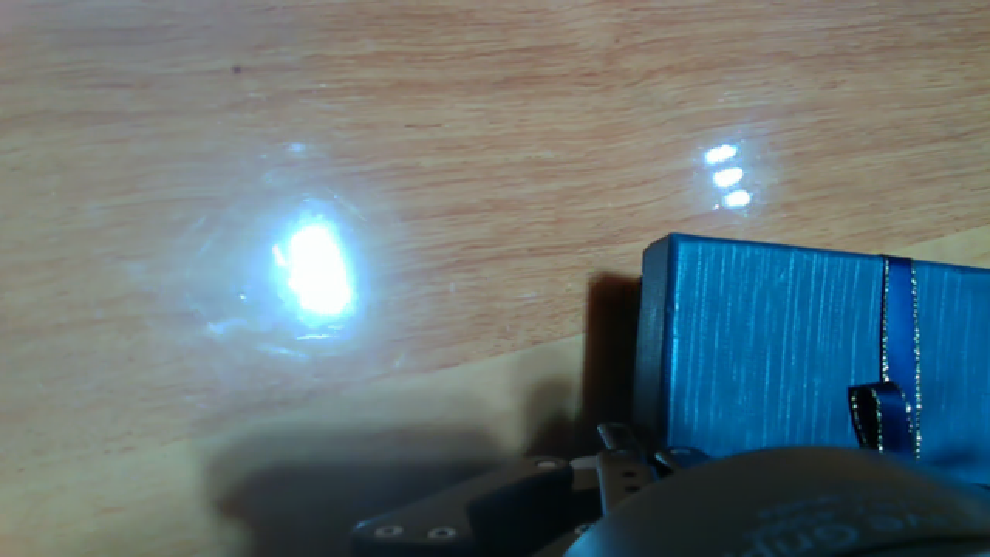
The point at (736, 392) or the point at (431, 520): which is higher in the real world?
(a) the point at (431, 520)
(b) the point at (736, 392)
a

